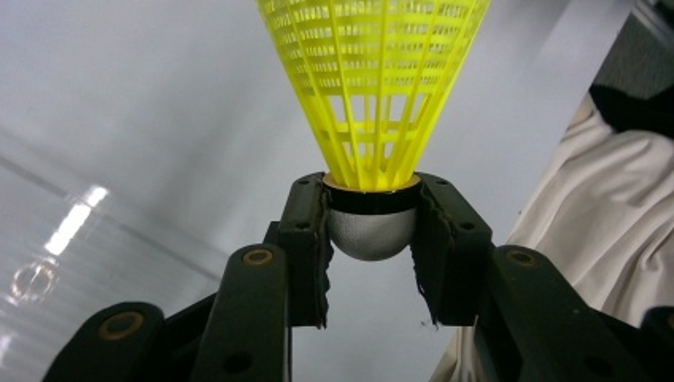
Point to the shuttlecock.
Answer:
(374, 96)

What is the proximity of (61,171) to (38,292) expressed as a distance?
83 mm

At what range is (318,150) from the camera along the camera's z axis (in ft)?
0.88

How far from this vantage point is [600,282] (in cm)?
31.6

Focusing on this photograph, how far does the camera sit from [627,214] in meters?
0.32

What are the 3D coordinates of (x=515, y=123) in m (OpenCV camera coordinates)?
(0.158, -0.060, 0.304)

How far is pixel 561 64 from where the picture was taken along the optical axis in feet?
1.02

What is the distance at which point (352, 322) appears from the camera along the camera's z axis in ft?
0.91

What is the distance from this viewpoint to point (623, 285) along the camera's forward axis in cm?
32.1

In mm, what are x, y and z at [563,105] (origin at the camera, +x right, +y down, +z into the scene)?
(207, -78, 313)

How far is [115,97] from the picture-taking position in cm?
24.0

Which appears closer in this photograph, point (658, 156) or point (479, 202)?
point (479, 202)

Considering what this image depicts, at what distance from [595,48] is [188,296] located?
41.2cm

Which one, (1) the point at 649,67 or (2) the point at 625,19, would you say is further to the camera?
(1) the point at 649,67

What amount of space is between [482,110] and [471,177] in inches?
2.32

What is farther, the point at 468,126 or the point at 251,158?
the point at 468,126

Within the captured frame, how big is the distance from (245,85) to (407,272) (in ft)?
0.64

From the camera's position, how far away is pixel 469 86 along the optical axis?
0.968 ft
